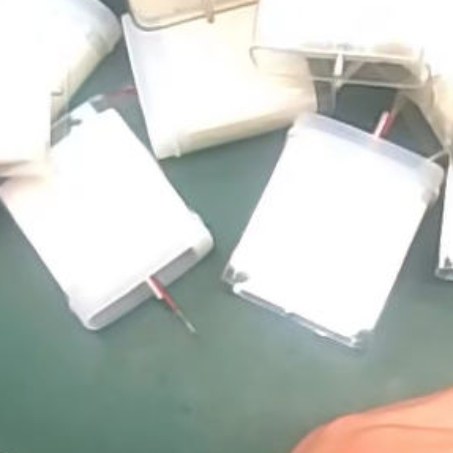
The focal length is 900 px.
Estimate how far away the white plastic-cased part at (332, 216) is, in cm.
23.8
